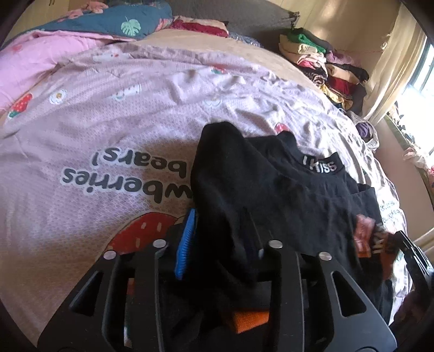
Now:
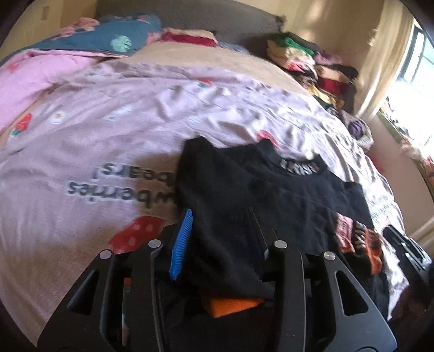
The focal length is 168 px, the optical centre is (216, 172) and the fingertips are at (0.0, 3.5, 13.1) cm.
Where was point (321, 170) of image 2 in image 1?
[337, 170]
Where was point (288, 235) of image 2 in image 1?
[312, 239]
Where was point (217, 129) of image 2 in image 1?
[235, 117]
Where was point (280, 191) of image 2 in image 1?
[304, 189]
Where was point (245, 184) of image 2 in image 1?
[271, 178]
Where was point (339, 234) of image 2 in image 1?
[357, 238]
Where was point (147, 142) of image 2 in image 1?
[157, 126]
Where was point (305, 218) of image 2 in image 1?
[328, 220]
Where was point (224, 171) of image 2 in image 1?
[248, 162]
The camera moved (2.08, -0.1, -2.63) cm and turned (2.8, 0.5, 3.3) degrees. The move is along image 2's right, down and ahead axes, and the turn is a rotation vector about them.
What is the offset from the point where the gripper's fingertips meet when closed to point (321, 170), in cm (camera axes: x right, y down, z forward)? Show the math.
In image 1: (337, 170)
Lens distortion: too large to triangulate
Estimated depth ≈ 27.4 cm
Right of the camera ≈ 19.8 cm
Down from the camera ≈ -0.3 cm
From the fingertips = (right, down, depth) - fingertips = (19.8, -0.3, 27.4) - (0.0, 3.5, 13.1) = (19.8, -3.8, 14.3) cm
Between the fingers? no
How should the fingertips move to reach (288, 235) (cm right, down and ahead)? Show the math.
In image 1: (312, 239)
Lens distortion: too large to triangulate
Estimated depth ≈ 17.0 cm
Right of the camera ≈ 8.3 cm
Down from the camera ≈ 7.3 cm
From the fingertips = (right, down, depth) - fingertips = (8.3, 7.3, 17.0) - (0.0, 3.5, 13.1) = (8.3, 3.8, 3.9) cm
Between the fingers? no
